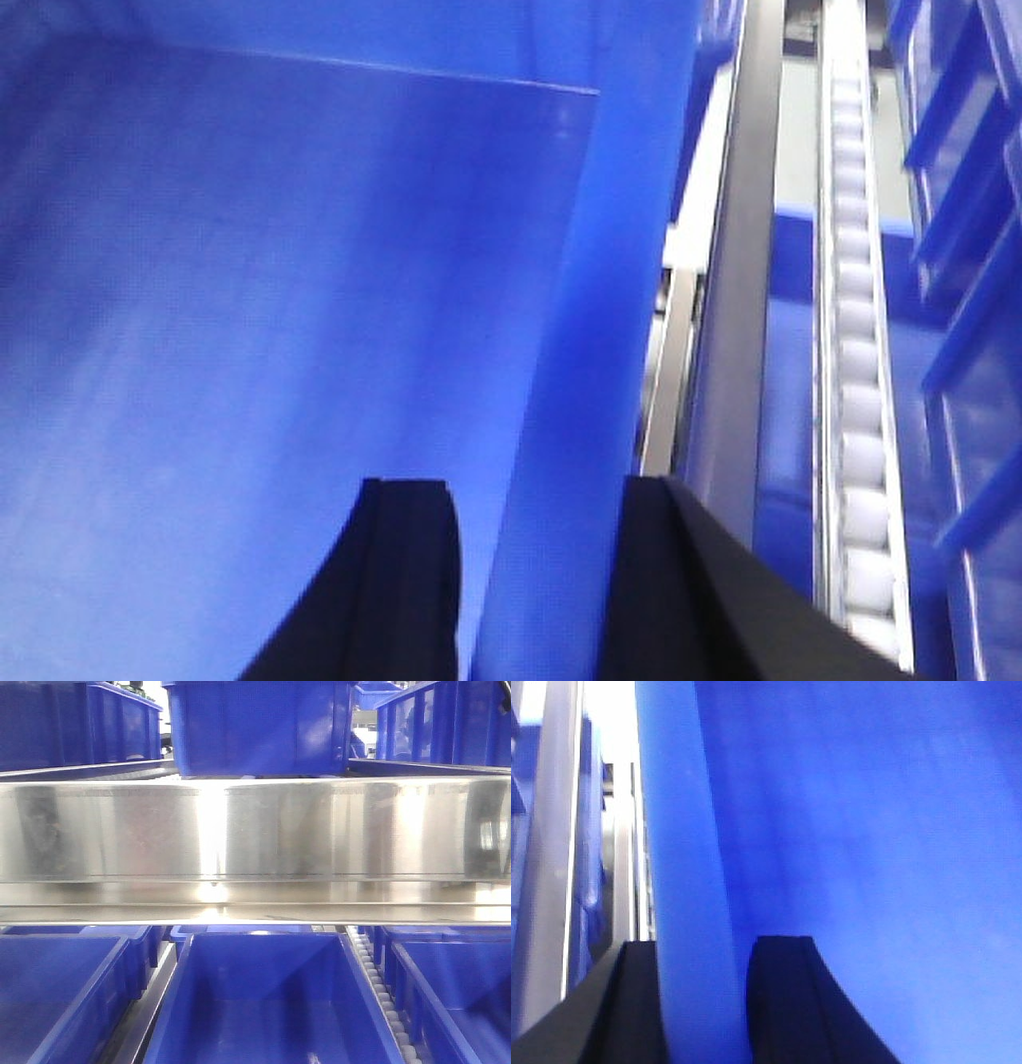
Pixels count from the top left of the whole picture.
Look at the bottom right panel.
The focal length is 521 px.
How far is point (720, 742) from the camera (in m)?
0.312
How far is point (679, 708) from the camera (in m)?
0.127
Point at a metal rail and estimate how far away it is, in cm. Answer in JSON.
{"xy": [550, 835], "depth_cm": 39.8}
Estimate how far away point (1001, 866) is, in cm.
28.2
